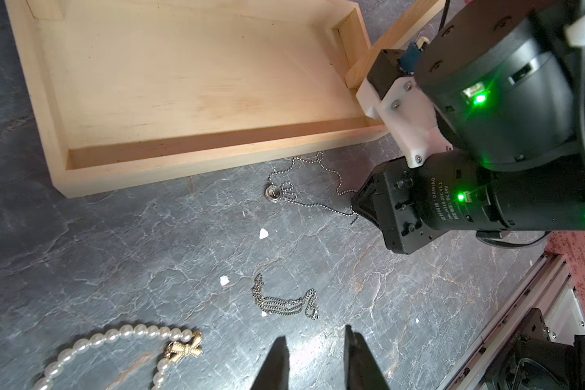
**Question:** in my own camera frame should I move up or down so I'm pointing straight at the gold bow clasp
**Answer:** Down, in the camera frame.

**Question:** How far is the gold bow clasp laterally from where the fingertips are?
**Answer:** Approximately 9.8 cm to the left.

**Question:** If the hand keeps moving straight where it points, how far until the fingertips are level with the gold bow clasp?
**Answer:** 5.8 cm or so.

